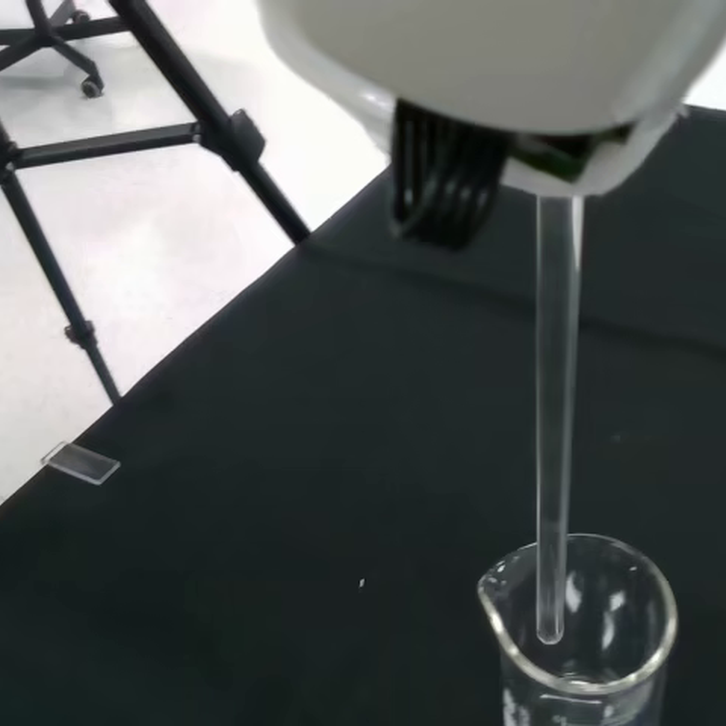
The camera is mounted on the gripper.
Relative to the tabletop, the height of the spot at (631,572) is 9.1 cm.
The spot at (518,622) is 7.5 cm above the tabletop.
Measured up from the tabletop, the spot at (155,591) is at 0.0 cm.
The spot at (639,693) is 8.4 cm above the tabletop.
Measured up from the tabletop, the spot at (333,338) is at 0.0 cm.
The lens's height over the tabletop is 38.9 cm.
